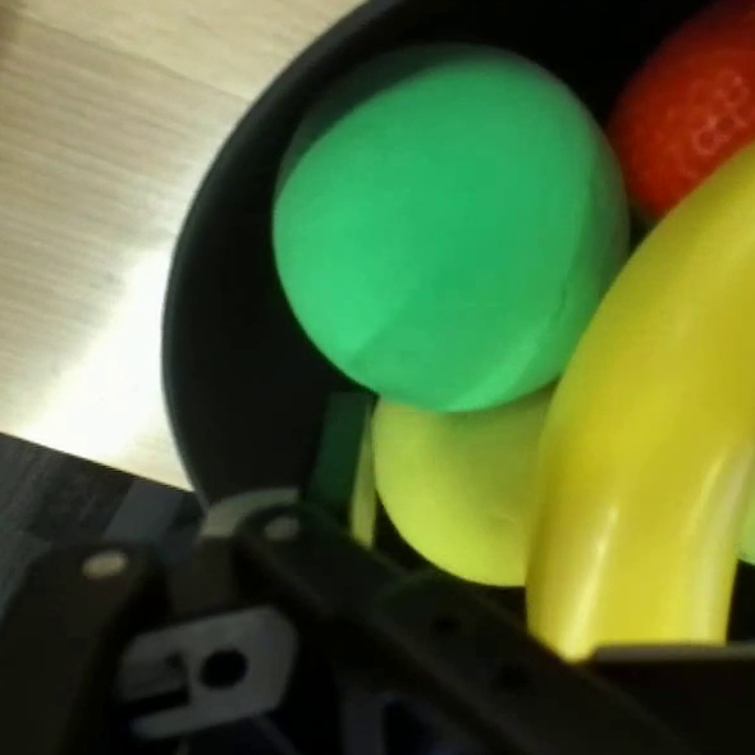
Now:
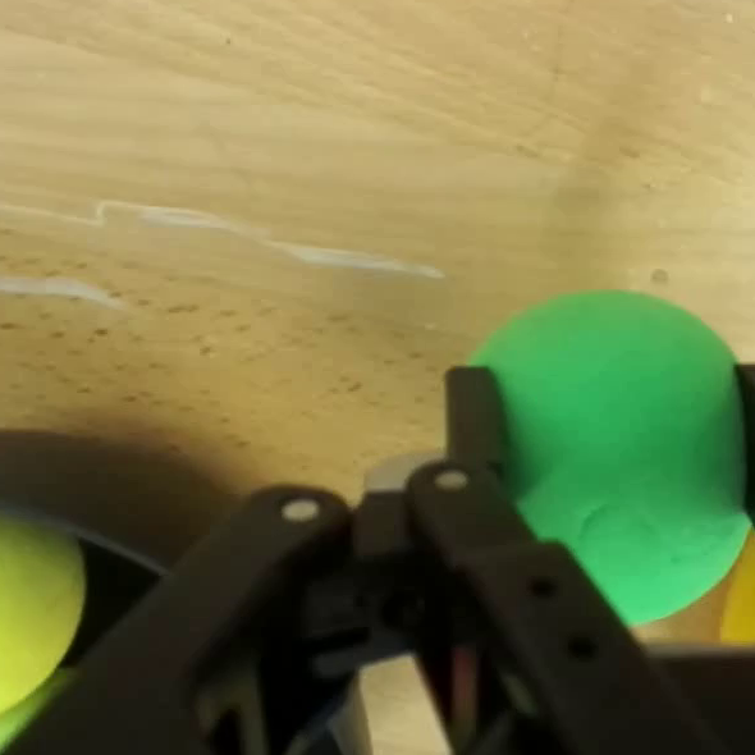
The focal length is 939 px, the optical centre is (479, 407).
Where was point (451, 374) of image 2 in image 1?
moved
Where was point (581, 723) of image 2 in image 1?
on the gripper
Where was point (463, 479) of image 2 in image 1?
on the gripper
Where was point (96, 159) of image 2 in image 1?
out of view
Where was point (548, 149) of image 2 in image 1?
out of view
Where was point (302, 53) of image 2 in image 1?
out of view
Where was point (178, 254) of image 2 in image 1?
out of view
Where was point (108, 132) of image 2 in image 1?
out of view
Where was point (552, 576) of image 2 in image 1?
on the gripper
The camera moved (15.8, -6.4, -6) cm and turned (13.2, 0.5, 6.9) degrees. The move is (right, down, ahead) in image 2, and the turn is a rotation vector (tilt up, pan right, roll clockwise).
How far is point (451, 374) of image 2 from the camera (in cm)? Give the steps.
Same point in image 1: it moved, so can't triangulate
Depth by eye ≈ 16.6 cm
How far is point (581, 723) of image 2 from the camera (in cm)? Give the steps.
Same point in image 1: it moves with the camera, so can't triangulate
Depth by eye ≈ 7.4 cm
